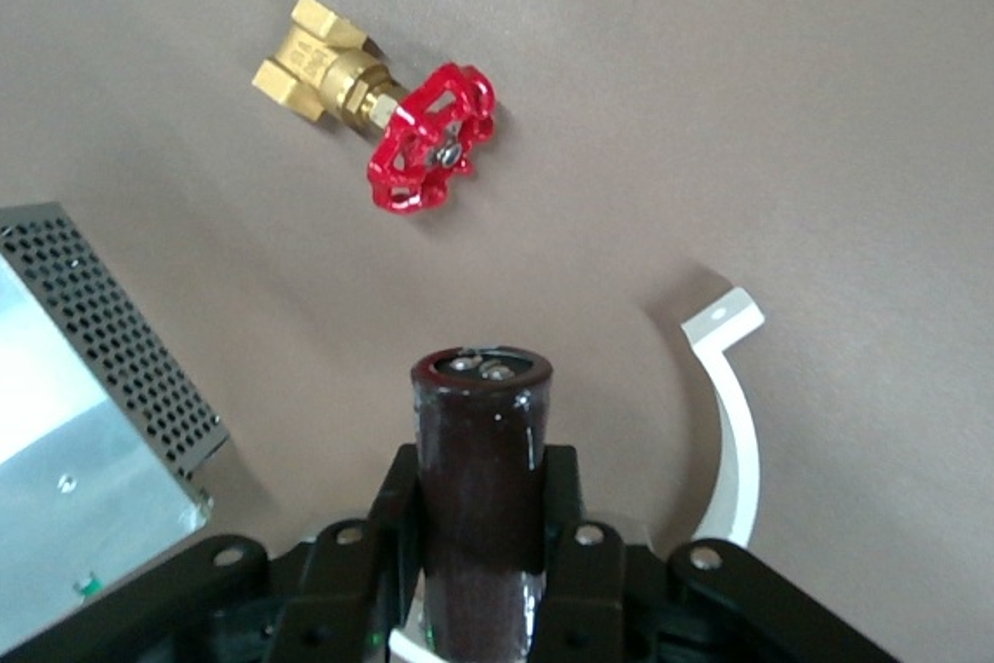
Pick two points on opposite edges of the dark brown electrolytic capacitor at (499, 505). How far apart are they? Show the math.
True size ≈ 2.4 cm
Edges: (425, 505), (542, 505)
Apparent size = 542 − 425 = 117 px
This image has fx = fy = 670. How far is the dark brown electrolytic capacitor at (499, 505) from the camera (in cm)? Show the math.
Distance from the camera = focal length × true size ÷ apparent size = 670 × 2.4 ÷ 117 = 13.7 cm
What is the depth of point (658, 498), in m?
0.257
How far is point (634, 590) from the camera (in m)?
0.109
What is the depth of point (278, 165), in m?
0.240
